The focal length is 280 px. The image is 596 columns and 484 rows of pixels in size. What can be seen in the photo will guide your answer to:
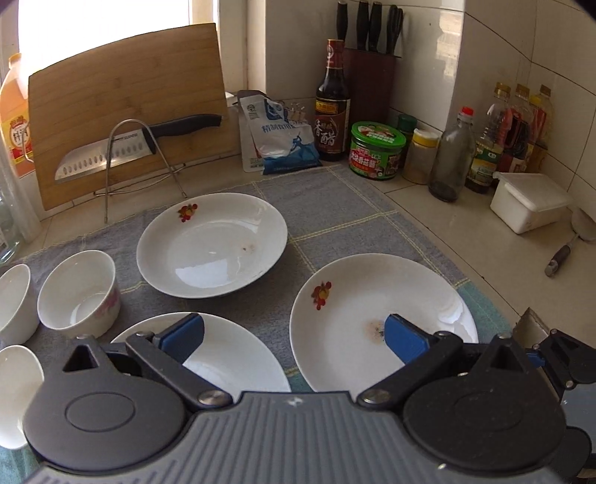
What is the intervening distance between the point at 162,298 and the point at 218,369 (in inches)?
4.40

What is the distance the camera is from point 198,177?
1.594 ft

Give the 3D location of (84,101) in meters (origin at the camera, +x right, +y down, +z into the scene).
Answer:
(-0.342, -0.241, 0.304)

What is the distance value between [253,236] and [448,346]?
0.966 ft

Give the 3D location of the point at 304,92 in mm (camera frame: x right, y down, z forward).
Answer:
(21, -342, 538)

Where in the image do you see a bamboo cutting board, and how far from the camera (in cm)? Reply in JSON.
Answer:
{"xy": [126, 100], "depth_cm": 34.0}

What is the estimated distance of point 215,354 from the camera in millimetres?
226

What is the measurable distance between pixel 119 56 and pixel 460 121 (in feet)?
1.90

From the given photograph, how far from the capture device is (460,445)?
3.8cm

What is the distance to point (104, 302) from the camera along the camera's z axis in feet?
0.71

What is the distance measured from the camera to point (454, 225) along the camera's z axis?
397 mm

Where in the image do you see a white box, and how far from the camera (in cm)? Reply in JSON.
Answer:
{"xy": [528, 201], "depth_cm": 33.8}

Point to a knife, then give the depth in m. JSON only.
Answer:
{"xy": [111, 152], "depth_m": 0.351}

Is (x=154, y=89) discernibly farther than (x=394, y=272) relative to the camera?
Yes

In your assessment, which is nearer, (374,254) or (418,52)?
(374,254)

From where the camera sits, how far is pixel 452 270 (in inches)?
12.57

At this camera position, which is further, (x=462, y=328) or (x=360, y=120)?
(x=360, y=120)

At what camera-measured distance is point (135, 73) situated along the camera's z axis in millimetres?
331

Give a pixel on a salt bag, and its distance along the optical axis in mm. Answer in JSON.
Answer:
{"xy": [277, 137], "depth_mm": 471}

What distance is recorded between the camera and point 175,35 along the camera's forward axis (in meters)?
0.34

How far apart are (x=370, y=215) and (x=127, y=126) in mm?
406
